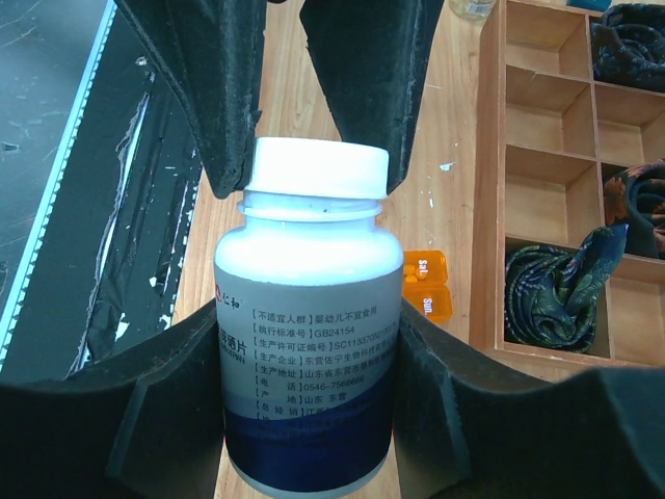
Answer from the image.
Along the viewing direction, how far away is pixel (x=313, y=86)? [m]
roughly 0.401 m
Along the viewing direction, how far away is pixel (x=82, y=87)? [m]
roughly 0.378 m
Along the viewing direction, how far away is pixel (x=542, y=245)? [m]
roughly 0.313 m
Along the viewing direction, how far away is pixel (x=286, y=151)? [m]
roughly 0.086 m
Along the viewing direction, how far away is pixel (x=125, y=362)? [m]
roughly 0.082 m
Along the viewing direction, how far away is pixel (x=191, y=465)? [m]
roughly 0.093 m
